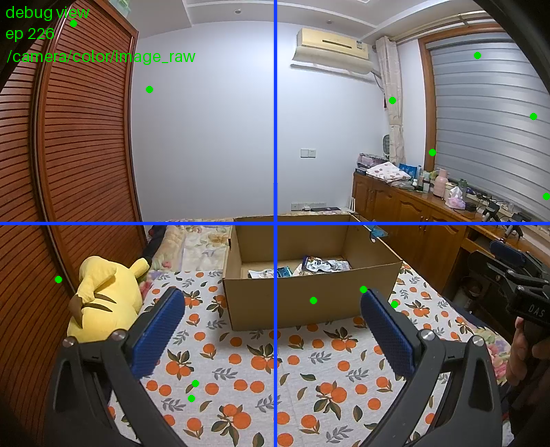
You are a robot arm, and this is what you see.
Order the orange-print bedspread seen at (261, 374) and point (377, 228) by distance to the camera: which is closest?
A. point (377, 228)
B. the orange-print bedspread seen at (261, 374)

B

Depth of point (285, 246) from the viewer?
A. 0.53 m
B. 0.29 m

A

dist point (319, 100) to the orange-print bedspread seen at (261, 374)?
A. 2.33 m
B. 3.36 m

A

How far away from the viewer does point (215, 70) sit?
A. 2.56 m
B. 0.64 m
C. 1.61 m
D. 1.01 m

C

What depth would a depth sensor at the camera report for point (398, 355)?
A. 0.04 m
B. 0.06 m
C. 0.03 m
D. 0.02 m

B

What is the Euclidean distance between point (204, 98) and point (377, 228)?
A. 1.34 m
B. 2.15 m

B

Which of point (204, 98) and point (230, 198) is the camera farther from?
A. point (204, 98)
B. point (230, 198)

B

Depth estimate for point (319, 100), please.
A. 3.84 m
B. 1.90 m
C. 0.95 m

B

